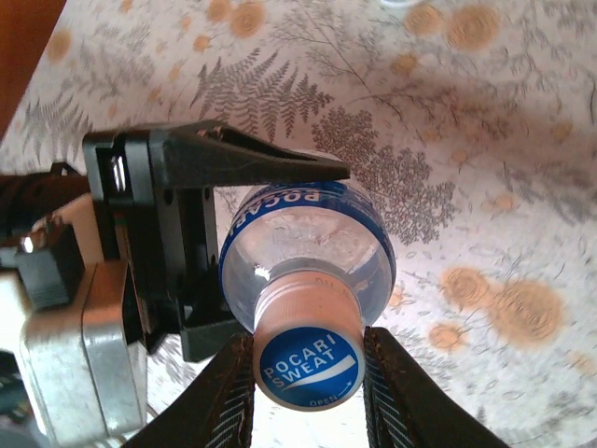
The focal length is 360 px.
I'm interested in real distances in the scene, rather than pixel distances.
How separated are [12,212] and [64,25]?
0.459 meters

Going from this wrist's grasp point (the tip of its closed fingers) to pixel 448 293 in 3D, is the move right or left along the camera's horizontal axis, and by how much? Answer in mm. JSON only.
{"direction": "right", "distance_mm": 108}

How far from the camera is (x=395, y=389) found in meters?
0.064

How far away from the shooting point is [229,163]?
0.138 m

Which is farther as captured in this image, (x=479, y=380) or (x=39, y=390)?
(x=479, y=380)

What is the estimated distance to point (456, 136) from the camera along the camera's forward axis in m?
0.279

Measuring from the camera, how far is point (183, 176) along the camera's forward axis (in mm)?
135

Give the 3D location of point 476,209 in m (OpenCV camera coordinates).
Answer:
(0.131, -0.013, 0.268)

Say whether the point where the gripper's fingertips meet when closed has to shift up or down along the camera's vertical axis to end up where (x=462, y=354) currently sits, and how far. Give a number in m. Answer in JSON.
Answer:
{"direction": "down", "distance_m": 0.059}

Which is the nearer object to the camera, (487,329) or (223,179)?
(223,179)

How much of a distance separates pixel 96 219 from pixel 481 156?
0.842 feet

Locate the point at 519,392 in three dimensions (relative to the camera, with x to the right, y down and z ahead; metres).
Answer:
(0.149, 0.112, 0.245)

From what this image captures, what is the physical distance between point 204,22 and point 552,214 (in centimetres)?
37.6

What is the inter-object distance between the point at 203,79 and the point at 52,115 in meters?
0.240

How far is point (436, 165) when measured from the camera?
282 mm

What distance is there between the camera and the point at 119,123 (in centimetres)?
42.0

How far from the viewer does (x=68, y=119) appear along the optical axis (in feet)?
1.499

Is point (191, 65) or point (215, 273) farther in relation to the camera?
point (191, 65)

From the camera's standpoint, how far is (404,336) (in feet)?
0.909

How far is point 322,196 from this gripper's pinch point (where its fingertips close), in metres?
0.056

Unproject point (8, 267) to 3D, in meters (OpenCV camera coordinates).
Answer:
(-0.072, 0.010, 0.089)

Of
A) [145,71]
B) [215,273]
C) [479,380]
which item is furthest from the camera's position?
[145,71]

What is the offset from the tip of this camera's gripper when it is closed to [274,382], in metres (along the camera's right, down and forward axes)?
(-0.009, 0.008, -0.002)

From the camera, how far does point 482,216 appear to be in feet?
0.873

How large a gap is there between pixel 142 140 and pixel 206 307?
0.270 ft

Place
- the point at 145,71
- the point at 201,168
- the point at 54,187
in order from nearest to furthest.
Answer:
the point at 201,168, the point at 54,187, the point at 145,71

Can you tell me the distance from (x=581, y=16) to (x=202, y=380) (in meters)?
0.340
